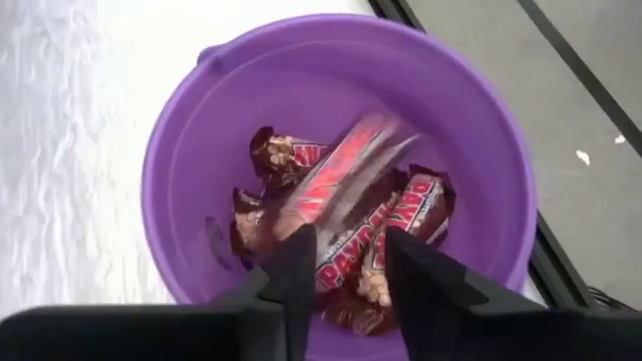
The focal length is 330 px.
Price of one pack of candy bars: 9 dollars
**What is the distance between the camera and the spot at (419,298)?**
3.1 inches.

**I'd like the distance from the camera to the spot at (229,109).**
6.2 inches.

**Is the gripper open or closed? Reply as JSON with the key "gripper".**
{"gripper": "open"}

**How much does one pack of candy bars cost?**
9 dollars

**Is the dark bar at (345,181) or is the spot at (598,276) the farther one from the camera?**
The spot at (598,276).

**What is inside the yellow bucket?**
The bucket is actually purple, and it holds wrapped candy bars.

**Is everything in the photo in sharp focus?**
No, parts are blurry.

